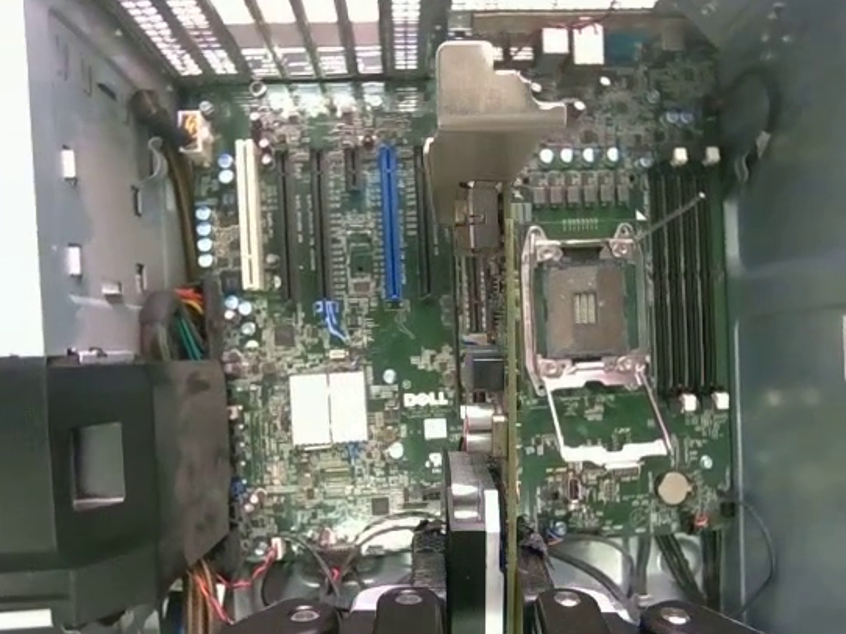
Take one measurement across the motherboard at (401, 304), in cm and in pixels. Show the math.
Real size ≈ 30.4 cm
Edges: (222, 316), (723, 283)
Size in the image = √((723 − 222)² + (316 − 283)²) = 502 px
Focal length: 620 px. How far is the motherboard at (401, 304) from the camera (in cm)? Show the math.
Distance from the camera = focal length × real size / size in the image = 620 × 30.4 / 502 = 37.5 cm
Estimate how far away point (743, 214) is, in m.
0.368
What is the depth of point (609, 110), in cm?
37.6
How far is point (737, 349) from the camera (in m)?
0.377
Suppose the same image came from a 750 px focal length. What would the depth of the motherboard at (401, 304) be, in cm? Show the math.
Distance from the camera = focal length × real size / size in the image = 750 × 30.4 / 502 = 45.4 cm
